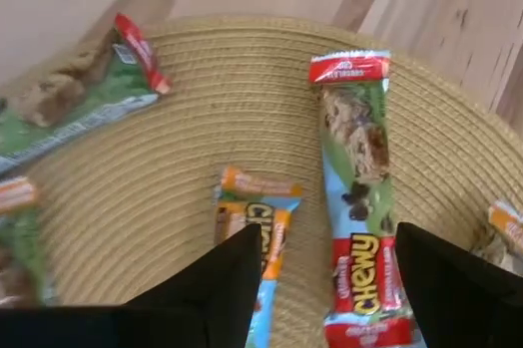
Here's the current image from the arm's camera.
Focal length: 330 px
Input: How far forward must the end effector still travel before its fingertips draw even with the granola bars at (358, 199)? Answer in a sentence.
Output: Counting only the direction the gripper points, the granola bars at (358, 199) is ahead of the jaw tips by 0.039 metres.
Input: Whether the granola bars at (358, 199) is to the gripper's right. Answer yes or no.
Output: Yes
